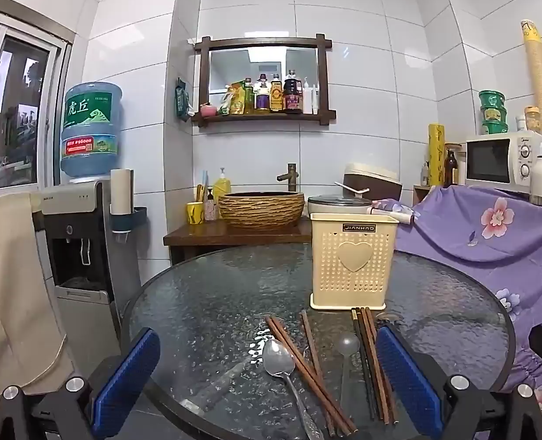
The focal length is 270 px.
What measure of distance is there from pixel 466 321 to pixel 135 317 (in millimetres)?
582

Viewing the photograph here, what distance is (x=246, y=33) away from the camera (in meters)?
1.33

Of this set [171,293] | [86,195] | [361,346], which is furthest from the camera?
[86,195]

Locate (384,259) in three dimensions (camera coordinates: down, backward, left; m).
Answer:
(0.060, -0.404, -0.184)

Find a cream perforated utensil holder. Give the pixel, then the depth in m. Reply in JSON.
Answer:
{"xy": [350, 260], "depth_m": 0.412}

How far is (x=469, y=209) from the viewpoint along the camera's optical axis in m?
0.91

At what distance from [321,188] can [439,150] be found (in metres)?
0.71

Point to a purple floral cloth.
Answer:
(510, 241)

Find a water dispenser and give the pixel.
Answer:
[81,241]

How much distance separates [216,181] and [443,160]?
4.156 feet

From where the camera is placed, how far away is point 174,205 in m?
1.19

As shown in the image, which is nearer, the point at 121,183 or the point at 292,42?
the point at 121,183

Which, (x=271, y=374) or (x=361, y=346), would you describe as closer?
(x=271, y=374)

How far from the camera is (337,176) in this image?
1.46 meters

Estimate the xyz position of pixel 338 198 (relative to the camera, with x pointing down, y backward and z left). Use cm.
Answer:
(-9.4, -110.8, -28.3)

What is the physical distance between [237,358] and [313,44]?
5.175 feet

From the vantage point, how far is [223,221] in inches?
53.04

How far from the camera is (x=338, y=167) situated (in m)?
1.45

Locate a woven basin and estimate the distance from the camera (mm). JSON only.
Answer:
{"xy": [261, 210], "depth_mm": 1055}

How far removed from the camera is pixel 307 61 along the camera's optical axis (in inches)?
53.72

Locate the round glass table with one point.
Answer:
(203, 306)

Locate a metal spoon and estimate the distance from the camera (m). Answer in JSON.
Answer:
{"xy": [291, 385], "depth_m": 0.252}

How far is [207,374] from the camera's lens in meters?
0.27
